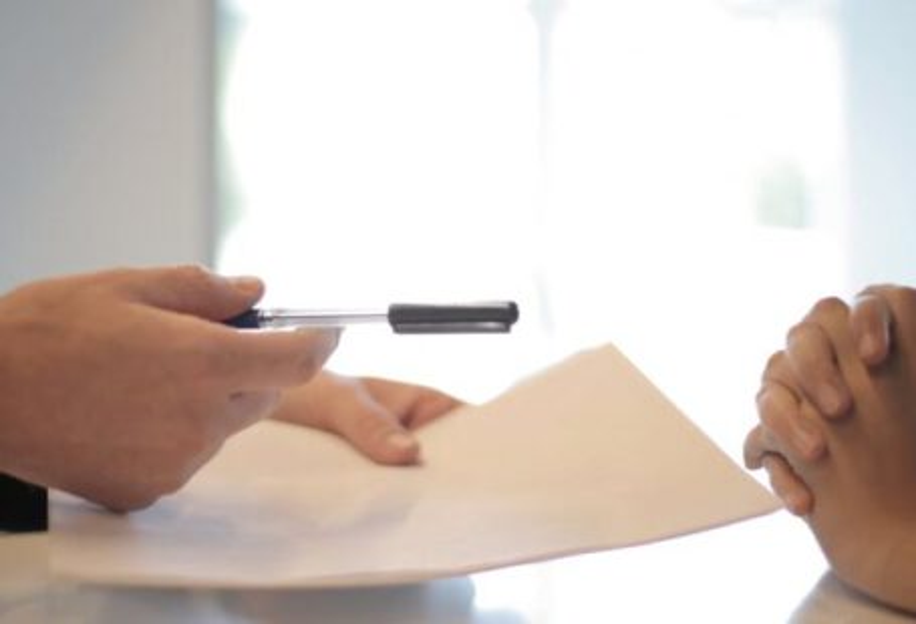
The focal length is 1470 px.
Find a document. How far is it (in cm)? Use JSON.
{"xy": [431, 510], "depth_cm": 54.8}
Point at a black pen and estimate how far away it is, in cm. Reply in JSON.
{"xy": [391, 317], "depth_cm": 56.5}
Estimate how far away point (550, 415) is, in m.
0.619
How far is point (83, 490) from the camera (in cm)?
54.6
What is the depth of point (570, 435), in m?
0.601
